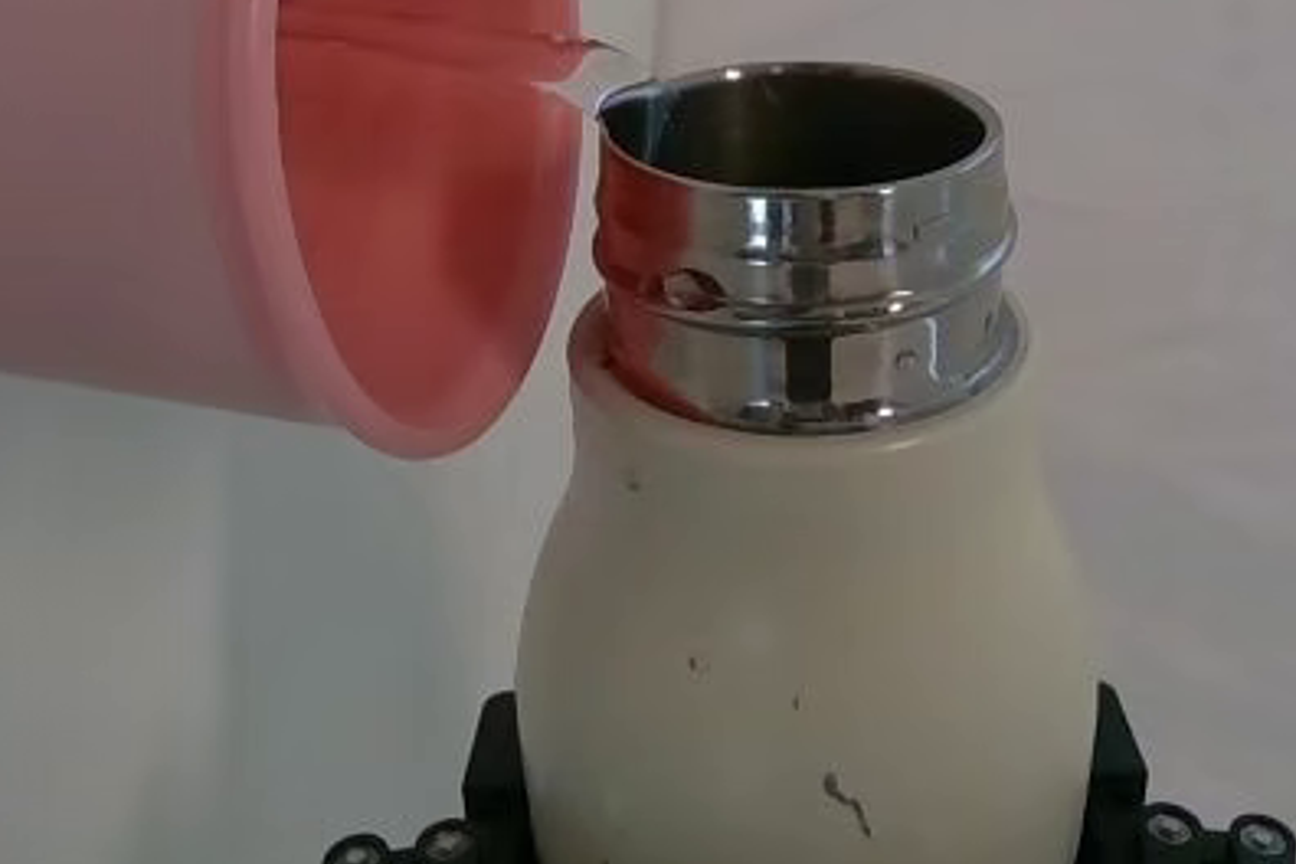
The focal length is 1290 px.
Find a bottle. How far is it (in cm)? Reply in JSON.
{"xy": [810, 669], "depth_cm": 12.5}
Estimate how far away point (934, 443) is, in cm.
12.1
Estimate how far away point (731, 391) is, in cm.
11.9
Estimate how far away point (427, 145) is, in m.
0.144
